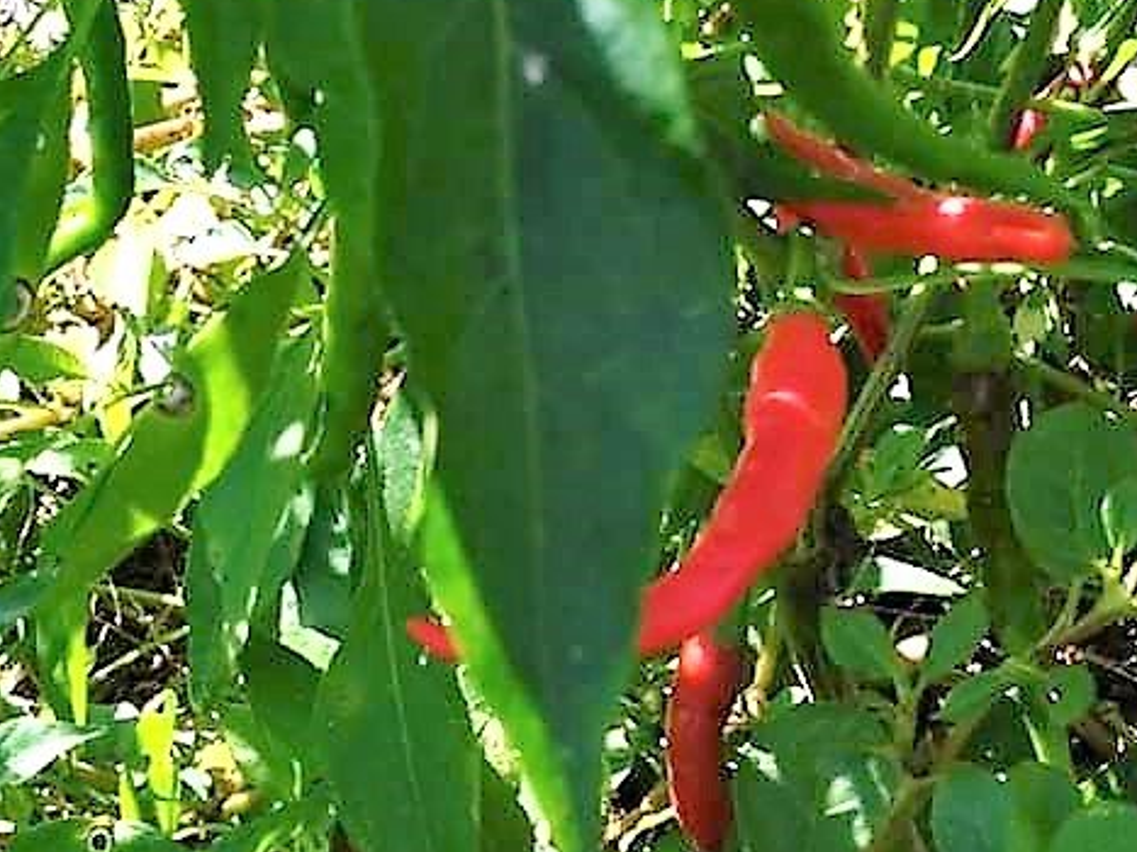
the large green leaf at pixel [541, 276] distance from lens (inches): 15.7
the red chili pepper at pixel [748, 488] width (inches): 0.4
